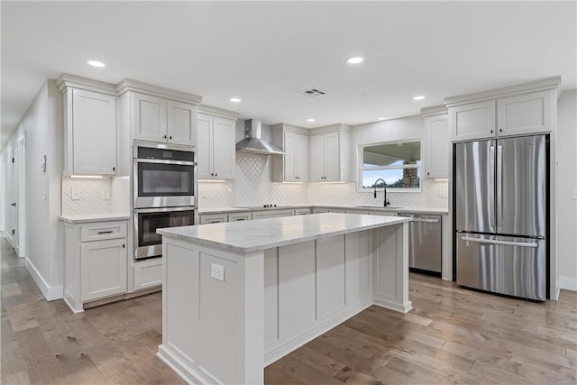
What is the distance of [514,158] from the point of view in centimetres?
367

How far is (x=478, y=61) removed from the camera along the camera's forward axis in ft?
9.96

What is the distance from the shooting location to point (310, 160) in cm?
645

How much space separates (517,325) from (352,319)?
146 centimetres

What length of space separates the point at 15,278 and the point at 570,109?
7.49 metres

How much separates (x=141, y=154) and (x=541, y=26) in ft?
12.7

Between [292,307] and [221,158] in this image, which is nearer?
[292,307]

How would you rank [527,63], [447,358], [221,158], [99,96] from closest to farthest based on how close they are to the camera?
[447,358], [527,63], [99,96], [221,158]

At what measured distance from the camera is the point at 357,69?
326cm

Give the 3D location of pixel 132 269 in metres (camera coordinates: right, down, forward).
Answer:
(-1.74, 0.86, 3.62)

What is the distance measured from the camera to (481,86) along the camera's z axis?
3732 mm

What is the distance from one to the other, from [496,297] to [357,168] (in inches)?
123

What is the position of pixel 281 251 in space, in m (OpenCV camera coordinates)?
(-0.05, 0.44, 2.42)

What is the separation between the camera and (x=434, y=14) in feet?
7.31

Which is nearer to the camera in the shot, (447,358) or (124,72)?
(447,358)

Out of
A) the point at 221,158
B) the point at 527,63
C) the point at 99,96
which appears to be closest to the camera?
the point at 527,63

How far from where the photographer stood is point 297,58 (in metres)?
2.98

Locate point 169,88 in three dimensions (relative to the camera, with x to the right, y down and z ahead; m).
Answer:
(-1.41, -1.23, 3.85)

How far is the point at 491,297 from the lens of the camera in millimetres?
3699

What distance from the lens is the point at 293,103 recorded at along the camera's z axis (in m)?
4.54

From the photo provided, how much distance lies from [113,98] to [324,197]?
13.8 ft

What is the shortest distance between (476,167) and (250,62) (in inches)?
115

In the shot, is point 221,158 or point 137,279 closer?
point 137,279
